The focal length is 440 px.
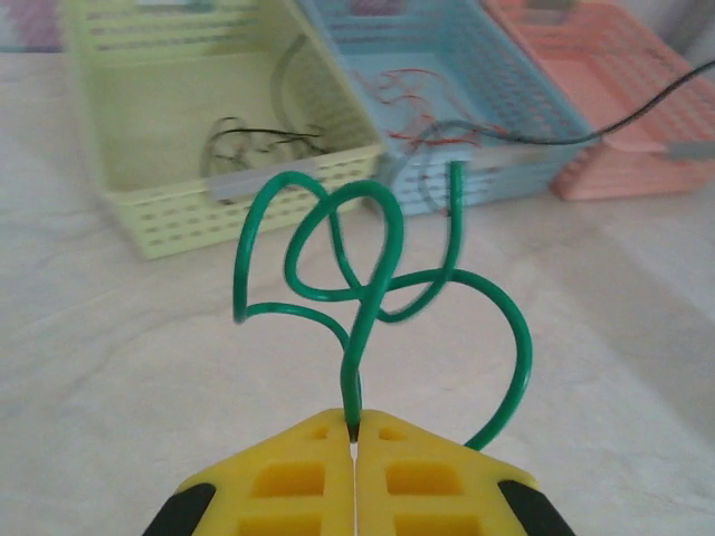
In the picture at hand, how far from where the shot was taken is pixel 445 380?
0.328m

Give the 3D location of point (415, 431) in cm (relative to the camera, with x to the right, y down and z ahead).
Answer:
(1.2, 2.9, 7.9)

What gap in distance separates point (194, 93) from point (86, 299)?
25.7cm

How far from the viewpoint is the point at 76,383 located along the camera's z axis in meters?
0.284

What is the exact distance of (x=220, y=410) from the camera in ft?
0.951

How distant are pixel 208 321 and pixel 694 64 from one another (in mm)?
871

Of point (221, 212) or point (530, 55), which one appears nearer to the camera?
point (221, 212)

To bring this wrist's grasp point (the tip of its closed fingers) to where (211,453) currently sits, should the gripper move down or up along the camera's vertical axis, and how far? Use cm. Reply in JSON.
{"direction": "down", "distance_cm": 8.1}

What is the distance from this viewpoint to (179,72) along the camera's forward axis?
0.480 m

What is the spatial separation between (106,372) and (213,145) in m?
0.232

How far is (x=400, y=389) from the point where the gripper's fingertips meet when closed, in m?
0.234

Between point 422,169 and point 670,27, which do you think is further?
point 670,27

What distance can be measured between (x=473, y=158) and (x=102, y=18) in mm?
388

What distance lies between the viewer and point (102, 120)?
41.6 cm

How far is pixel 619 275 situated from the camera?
0.418 m

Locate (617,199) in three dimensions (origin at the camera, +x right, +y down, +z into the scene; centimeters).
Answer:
(29.5, -7.8, 48.2)

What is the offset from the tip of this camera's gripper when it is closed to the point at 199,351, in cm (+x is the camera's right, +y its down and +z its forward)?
(-10.8, 2.3, 21.7)

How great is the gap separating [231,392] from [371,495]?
257 mm

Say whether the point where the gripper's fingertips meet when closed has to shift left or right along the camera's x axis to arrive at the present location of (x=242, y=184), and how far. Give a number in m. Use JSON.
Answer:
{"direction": "left", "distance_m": 0.074}

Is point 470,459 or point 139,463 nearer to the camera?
point 470,459

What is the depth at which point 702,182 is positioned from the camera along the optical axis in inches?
19.45

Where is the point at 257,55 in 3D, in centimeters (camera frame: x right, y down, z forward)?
(-11.2, -25.6, 52.0)

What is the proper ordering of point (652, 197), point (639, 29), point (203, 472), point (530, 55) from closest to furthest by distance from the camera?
point (203, 472) < point (530, 55) < point (652, 197) < point (639, 29)

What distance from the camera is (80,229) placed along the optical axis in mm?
350

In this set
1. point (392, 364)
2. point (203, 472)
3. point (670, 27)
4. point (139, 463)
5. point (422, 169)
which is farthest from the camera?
point (670, 27)

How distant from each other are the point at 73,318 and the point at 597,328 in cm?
41.6

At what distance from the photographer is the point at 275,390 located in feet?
0.994
